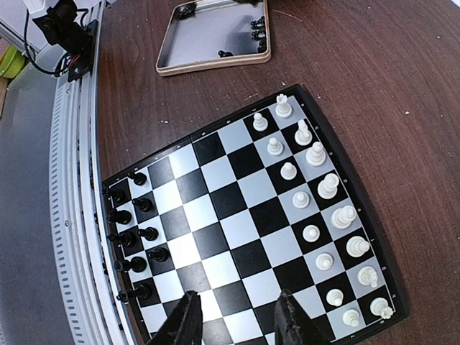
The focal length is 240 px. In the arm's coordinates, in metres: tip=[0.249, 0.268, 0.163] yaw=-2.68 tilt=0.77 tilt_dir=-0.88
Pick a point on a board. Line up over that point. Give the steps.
Board: pixel (226, 218)
Going straight down, the gripper lands at: (269, 272)
Offset right in the image: about -0.042 m
Offset up in the image: about 0.055 m
Image right, in the arm's axes = (cos(yaw), sin(yaw)) = (cos(-2.68), sin(-2.68)) = (-0.895, -0.445)
Image up, in the arm's axes = (-sin(yaw), cos(yaw)) = (0.445, -0.895)
Move = offset right * image right + offset up * image up = -0.042 * (-0.895, -0.445) + 0.055 * (0.445, -0.895) = (0.062, -0.031) m
Target = tip + move = (0.249, 0.268) + (0.062, -0.031) = (0.311, 0.237) m
Distance to move = sqrt(0.062^2 + (-0.031)^2) = 0.069 m
Lined up already (within 0.02 m)? 0.069 >= 0.02, so no
